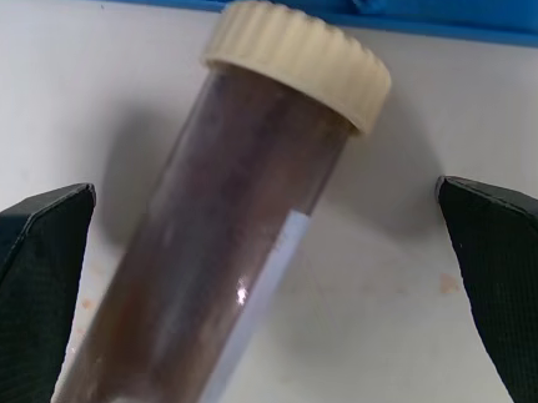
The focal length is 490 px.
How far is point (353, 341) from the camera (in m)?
0.099
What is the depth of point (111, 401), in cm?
8.7
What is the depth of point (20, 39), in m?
0.114
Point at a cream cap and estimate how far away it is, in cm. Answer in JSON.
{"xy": [266, 38], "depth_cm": 8.1}
